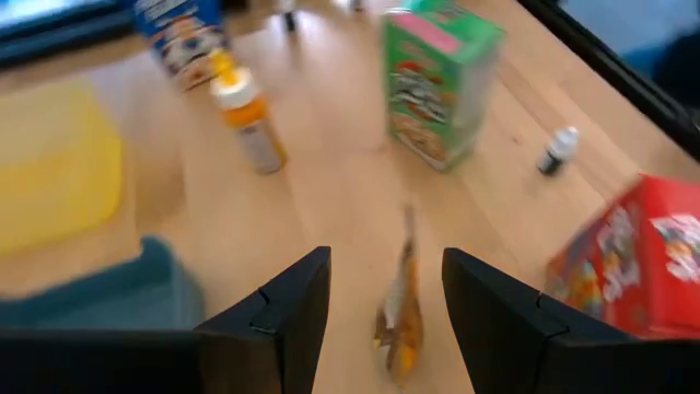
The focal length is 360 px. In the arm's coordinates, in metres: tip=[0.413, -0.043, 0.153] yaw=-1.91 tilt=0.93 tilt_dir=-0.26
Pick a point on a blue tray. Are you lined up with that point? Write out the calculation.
Blue tray: at (142, 296)
Going straight down, the gripper lands at: (396, 354)
Error right in the picture ≈ -0.194 m
Error up in the picture ≈ 0.044 m
Picture right, in the arm's axes = (cos(yaw), sin(yaw)) = (cos(-1.91), sin(-1.91)) = (-0.333, -0.943)
Picture up, in the arm's axes = (-sin(yaw), cos(yaw)) = (0.943, -0.333)
Move = error right × picture right + error up × picture up = -0.194 × (-0.333, -0.943) + 0.044 × (0.943, -0.333) = (0.106, 0.168) m
New position = tip + move = (0.413, -0.043) + (0.106, 0.168) = (0.519, 0.125) m
Distance to move = √(0.106² + 0.168²) = 0.199 m
Lined up (within 0.02 m)? 0.199 ≥ 0.02, so no
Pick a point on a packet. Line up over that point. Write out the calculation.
Packet: at (178, 23)
Going straight down, the gripper lands at: (396, 354)
Error right in the picture ≈ -0.189 m
Error up in the picture ≈ 0.290 m
Picture right, in the arm's axes = (cos(yaw), sin(yaw)) = (cos(-1.91), sin(-1.91)) = (-0.333, -0.943)
Picture up, in the arm's axes = (-sin(yaw), cos(yaw)) = (0.943, -0.333)
Move = error right × picture right + error up × picture up = -0.189 × (-0.333, -0.943) + 0.290 × (0.943, -0.333) = (0.336, 0.082) m
New position = tip + move = (0.413, -0.043) + (0.336, 0.082) = (0.749, 0.039) m
Distance to move = √(0.336² + 0.082²) = 0.346 m
Already lined up (within 0.02 m)? 0.346 ≥ 0.02, so no
